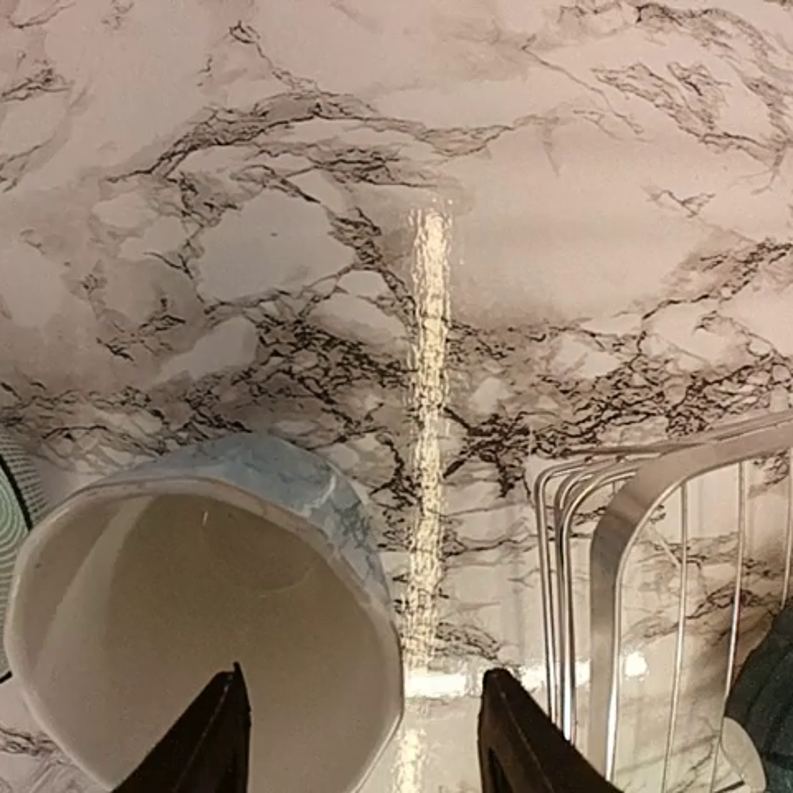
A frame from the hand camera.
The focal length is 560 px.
**Because of the light blue mug at 208,557, which side of the frame is the safe lane, left or right?**
Right.

**From the camera's view, if a tape measure were pulled out from the gripper to reach the light blue mug at 208,557, which way would it extend, left or right?**
Left.

